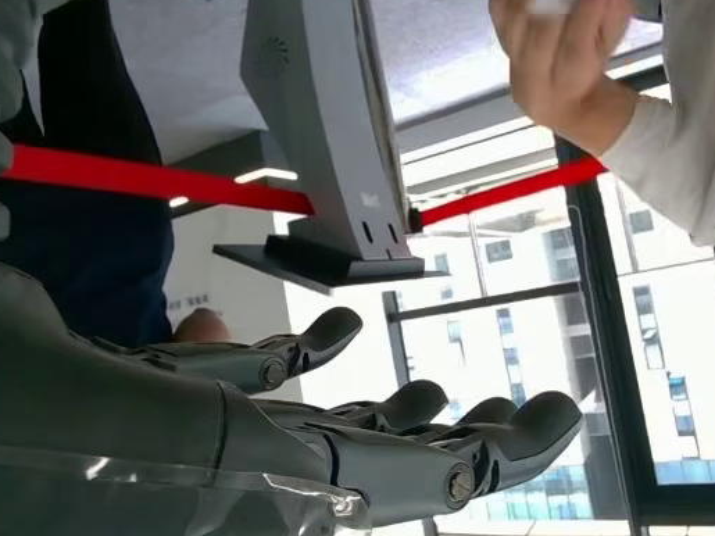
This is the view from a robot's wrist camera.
<question>Let me know the depth of the spot at (365, 168). Give it in feet. Round it.</question>
<answer>4</answer>
<question>how far is the spot at (621, 339) from the spot at (307, 243) in real life
Give it in feet. Round it.</question>
<answer>8</answer>
<question>Straight-line distance, the spot at (326, 271) to the spot at (297, 129)? Give it in feet. Round it.</question>
<answer>1</answer>
<question>How far is the spot at (133, 17) from the spot at (365, 168)? Give it in feet. Round it.</question>
<answer>4</answer>
<question>Depth estimate for the spot at (307, 243), please. Give it in feet. Round it.</question>
<answer>4</answer>
<question>The spot at (512, 350) or the spot at (326, 271): which one is nearer the camera?</question>
<answer>spot at (326, 271)</answer>
<question>How much distance separates the camera from the spot at (621, 339)? Give it in feet. Round it.</question>
<answer>10</answer>
